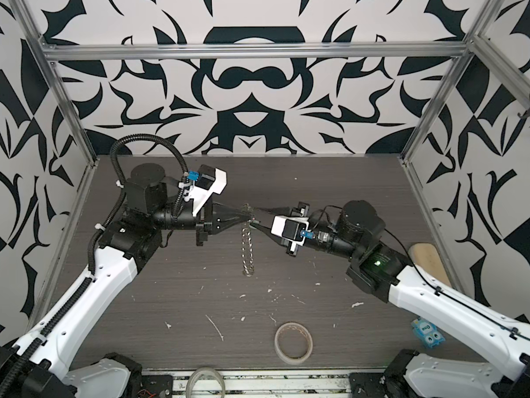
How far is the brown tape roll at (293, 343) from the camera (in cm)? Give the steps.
True size ≈ 10.0 cm
Edge pixels: (273, 343), (313, 343)
Size in the image = 313 - 273 = 40 px
Focal length ≈ 330 px
Distance from the camera = focal length × true size / size in the image = 330 × 10.0 / 40 = 82.5 cm
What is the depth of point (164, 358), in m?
0.803
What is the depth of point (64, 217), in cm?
110.4
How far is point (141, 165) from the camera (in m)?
0.571
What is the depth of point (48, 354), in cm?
40.8
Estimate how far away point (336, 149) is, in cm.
125.8
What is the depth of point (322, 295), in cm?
91.0
